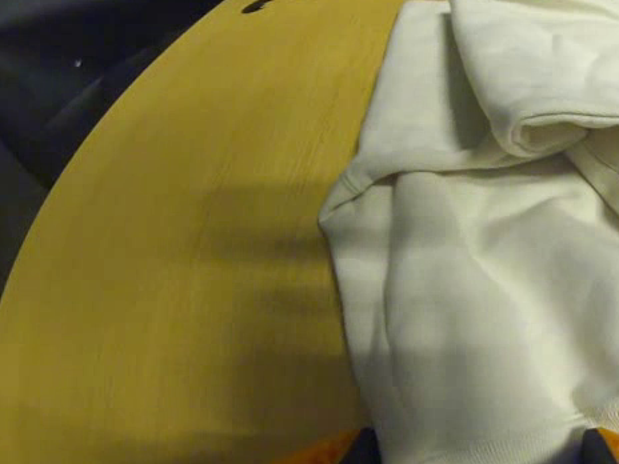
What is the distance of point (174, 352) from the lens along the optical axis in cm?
20.1

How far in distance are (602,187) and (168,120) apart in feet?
1.09

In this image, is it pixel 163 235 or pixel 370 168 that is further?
pixel 163 235

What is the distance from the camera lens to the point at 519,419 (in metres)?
0.11

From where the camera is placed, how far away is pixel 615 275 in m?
0.12

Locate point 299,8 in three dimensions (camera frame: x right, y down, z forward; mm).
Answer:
(-39, -289, 442)

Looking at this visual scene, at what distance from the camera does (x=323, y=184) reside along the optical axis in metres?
0.23

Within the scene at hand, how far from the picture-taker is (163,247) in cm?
24.9

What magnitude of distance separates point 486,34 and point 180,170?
0.765 ft

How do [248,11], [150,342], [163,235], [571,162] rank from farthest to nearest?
1. [248,11]
2. [163,235]
3. [150,342]
4. [571,162]

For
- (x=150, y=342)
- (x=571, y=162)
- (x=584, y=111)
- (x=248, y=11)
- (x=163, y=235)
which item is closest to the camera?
(x=584, y=111)

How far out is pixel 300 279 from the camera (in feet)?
0.66

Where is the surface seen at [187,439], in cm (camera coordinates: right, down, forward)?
(-6.6, 10.1, 17.1)

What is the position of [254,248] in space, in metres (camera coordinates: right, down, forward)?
(-0.029, 0.009, 0.222)

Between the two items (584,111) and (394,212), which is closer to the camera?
(584,111)

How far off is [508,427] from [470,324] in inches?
1.76

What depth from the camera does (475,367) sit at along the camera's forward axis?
5.17 inches

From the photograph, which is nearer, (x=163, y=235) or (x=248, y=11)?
(x=163, y=235)

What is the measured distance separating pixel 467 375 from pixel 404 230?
7.8 centimetres

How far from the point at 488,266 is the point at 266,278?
0.10 m

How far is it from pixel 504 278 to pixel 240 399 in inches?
5.00

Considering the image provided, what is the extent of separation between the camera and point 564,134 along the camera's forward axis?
0.16 m

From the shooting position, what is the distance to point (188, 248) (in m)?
0.24
